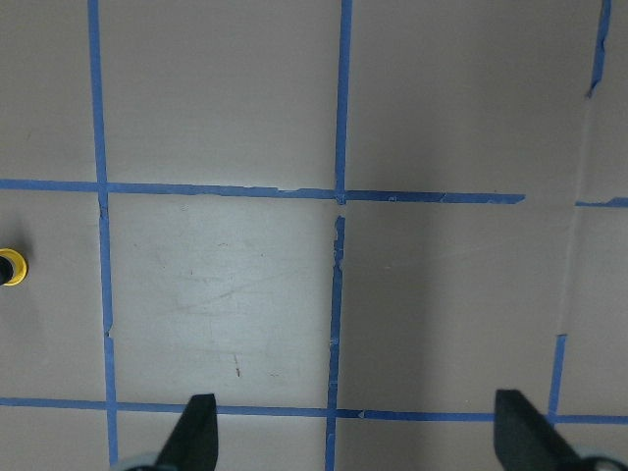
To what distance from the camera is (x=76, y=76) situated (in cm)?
44.3

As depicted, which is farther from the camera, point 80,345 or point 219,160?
point 80,345

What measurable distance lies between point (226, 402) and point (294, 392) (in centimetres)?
7.7

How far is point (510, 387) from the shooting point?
496mm

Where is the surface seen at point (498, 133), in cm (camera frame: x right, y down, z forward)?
(17.9, -10.0, 45.1)

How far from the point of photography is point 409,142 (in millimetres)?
452

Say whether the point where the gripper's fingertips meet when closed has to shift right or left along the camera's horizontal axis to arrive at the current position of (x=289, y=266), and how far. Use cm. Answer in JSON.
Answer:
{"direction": "left", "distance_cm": 4.2}

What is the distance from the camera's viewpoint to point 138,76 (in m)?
0.443

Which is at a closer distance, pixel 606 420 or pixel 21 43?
pixel 21 43

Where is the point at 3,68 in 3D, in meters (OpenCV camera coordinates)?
(-0.308, -0.163, 0.441)

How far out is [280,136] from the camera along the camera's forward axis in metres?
0.452

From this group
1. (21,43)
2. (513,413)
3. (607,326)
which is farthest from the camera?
(607,326)

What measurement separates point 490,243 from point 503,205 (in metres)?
0.041

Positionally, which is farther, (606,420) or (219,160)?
(606,420)

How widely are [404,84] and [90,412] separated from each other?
48.5 centimetres

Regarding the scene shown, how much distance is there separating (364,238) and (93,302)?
0.965 feet

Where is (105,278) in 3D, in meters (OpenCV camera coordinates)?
(-0.224, 0.046, 0.477)

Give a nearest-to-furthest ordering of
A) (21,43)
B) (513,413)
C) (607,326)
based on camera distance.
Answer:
(513,413), (21,43), (607,326)

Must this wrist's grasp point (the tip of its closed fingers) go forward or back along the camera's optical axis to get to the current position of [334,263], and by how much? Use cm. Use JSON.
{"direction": "forward", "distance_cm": 31.3}

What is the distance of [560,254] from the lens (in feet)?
1.545

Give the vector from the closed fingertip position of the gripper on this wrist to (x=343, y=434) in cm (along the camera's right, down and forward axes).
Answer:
(1.7, 16.4, 34.5)

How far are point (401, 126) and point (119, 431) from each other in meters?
0.451

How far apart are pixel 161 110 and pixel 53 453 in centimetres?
40.4

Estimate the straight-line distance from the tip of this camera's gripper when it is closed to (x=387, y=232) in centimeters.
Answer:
31.8

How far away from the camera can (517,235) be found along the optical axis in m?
0.468

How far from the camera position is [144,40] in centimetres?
43.7

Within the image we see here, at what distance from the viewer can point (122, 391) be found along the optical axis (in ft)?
1.634
